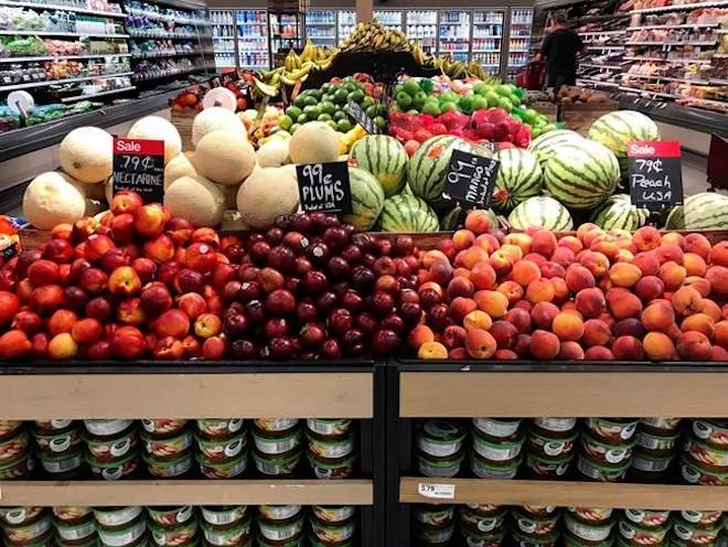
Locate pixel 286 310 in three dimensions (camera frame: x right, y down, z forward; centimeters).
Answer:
(-18, 9, 140)

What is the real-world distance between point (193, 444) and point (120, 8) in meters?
10.8

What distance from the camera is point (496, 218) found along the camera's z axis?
78.5 inches

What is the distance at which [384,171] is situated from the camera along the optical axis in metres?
2.14

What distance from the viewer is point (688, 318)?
1428 millimetres

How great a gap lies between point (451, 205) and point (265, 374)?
1.05 metres

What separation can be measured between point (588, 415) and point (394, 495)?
50cm

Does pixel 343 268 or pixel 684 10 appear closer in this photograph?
pixel 343 268

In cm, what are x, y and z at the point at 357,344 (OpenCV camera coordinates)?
(-1, 16, 138)

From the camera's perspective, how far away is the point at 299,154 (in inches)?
76.1

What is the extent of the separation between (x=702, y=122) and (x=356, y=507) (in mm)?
6310

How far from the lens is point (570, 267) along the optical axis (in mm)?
1529

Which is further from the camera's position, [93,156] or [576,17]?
[576,17]

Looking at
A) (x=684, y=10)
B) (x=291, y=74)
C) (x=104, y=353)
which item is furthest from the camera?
(x=684, y=10)

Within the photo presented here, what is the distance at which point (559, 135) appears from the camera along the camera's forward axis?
2285 millimetres

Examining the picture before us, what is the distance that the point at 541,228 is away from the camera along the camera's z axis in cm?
171

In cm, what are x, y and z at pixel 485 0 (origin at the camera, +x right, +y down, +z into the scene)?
(251, -562, 1247)

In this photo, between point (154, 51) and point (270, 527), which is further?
point (154, 51)

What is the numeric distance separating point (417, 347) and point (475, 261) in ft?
1.00

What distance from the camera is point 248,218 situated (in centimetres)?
177

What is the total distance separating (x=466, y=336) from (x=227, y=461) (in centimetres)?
66

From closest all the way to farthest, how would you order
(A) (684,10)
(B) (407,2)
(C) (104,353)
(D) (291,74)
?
(C) (104,353) → (D) (291,74) → (A) (684,10) → (B) (407,2)

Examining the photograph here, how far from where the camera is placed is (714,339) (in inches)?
56.0
